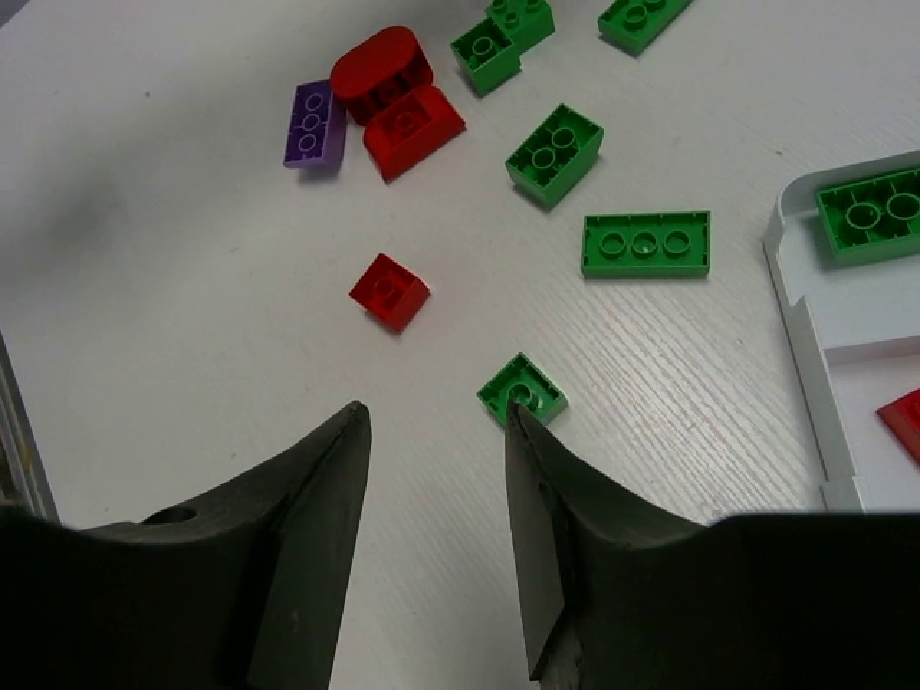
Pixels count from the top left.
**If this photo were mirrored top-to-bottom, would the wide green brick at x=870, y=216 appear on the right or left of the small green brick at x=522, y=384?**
Right.

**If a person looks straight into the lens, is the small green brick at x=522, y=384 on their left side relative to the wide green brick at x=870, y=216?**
No.

